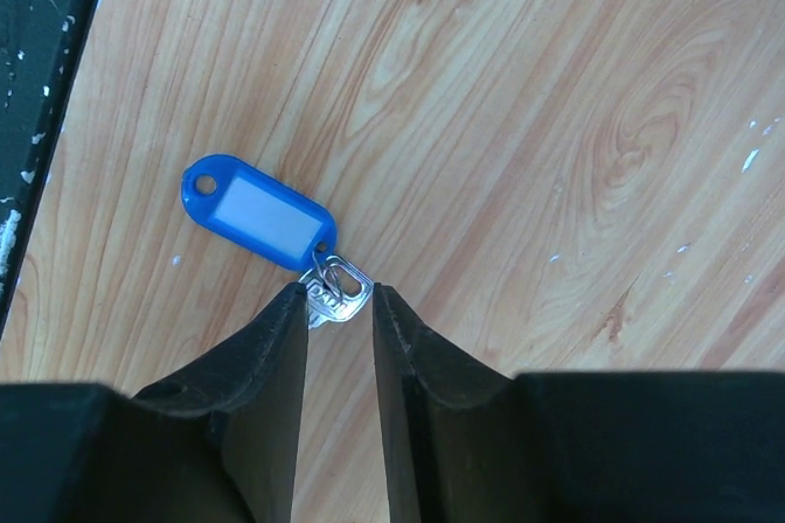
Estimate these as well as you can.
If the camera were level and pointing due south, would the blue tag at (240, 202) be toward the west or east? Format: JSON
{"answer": "east"}
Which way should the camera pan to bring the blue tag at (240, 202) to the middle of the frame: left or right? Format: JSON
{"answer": "left"}
